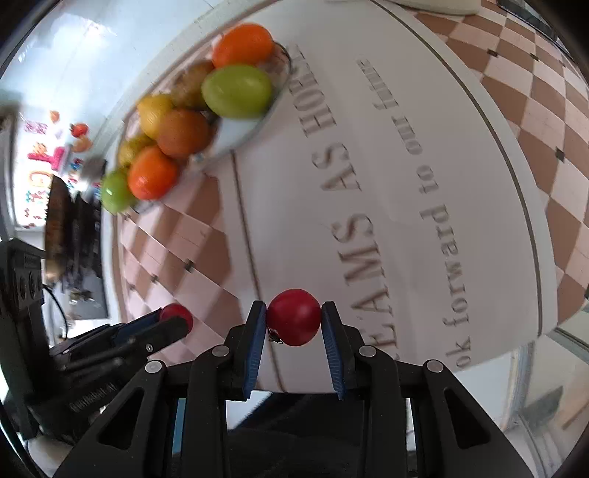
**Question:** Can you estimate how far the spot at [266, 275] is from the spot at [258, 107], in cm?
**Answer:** approx 13.9 cm

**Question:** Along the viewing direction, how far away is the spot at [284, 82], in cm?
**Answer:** About 15.8 cm from the camera.

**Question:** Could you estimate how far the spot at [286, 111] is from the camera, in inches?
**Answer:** 7.1 in from the camera.

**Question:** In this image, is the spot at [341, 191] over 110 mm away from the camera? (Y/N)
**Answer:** Y

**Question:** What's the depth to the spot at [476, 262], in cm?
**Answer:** Looks like 11.5 cm.

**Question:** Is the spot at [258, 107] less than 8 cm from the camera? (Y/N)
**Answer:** N

